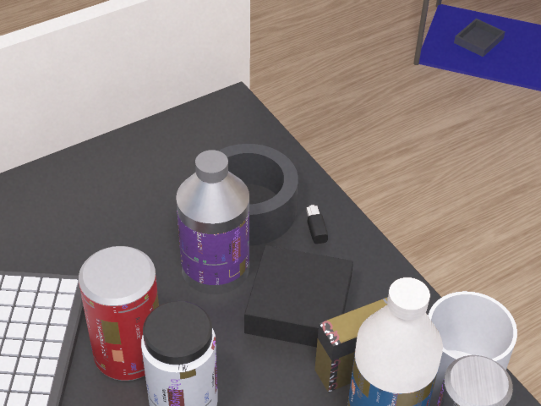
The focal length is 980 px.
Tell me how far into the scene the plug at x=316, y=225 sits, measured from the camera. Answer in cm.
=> Approx. 103.0cm.
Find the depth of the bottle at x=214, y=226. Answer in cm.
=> Approx. 90.9cm.
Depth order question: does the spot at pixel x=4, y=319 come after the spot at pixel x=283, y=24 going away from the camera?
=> No.
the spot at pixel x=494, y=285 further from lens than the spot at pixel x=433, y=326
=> Yes.
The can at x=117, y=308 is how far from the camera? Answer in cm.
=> Approx. 82.8cm.
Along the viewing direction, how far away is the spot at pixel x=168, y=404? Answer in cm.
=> Approx. 84.5cm.
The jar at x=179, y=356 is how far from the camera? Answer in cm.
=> Approx. 79.5cm.
